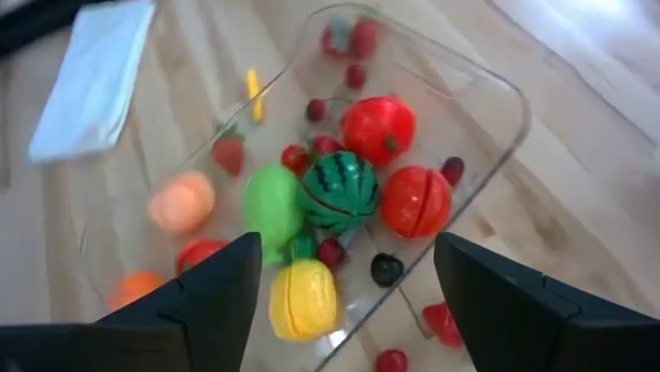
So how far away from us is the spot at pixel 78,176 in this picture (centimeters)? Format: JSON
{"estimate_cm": 38.0}
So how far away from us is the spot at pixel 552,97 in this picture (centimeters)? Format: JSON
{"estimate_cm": 31.0}
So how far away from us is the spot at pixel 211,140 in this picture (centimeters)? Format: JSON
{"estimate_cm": 36.3}
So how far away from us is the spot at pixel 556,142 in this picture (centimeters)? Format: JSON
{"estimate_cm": 29.3}
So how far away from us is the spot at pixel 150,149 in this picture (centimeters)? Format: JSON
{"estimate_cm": 37.5}
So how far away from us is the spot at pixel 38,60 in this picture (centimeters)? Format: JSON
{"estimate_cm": 48.1}
